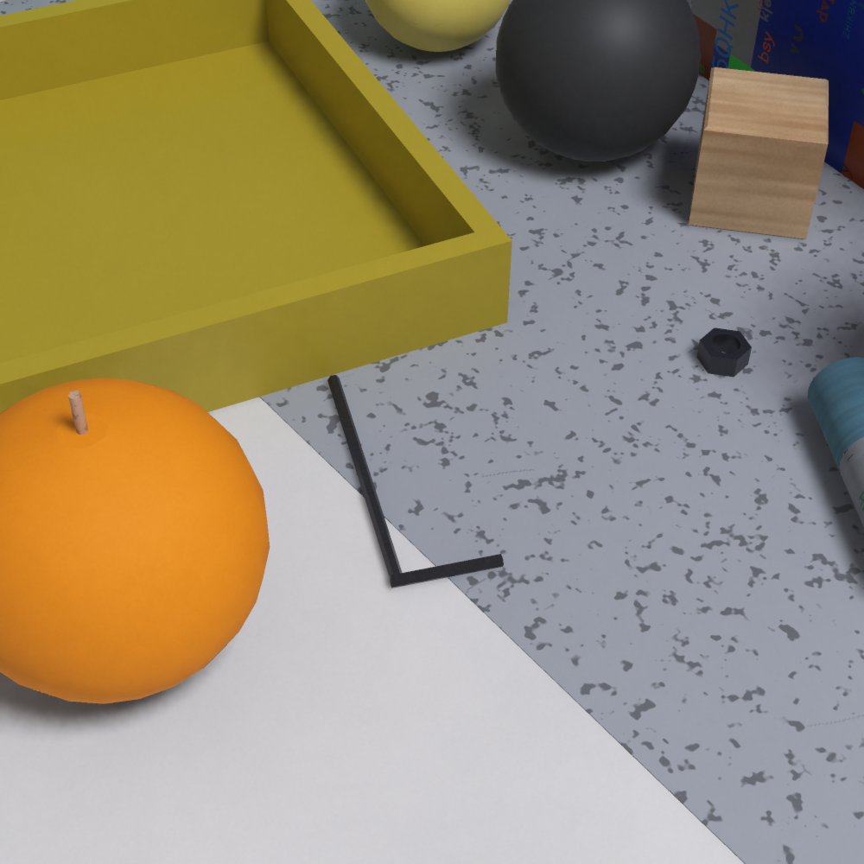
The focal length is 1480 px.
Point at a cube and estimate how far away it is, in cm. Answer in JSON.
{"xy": [760, 153], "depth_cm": 45.1}
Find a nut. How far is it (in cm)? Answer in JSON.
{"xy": [723, 345], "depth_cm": 42.9}
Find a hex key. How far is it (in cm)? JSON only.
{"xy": [379, 517], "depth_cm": 37.9}
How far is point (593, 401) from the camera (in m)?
0.416
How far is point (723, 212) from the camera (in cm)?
46.9
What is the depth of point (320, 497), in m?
0.389
